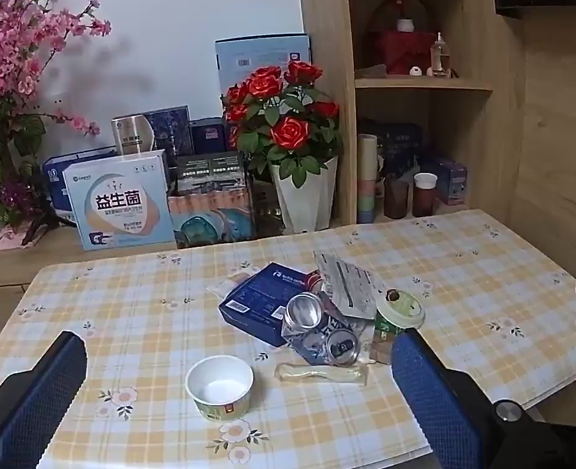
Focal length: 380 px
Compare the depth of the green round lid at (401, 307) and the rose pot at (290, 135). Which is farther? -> The rose pot.
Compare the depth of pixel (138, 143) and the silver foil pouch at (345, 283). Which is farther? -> Pixel (138, 143).
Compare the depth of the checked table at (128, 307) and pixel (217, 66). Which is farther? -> Pixel (217, 66).
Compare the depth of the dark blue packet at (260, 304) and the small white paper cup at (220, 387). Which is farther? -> The dark blue packet.
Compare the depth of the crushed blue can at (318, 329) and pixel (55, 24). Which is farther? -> Pixel (55, 24).
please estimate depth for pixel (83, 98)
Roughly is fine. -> 98 centimetres.
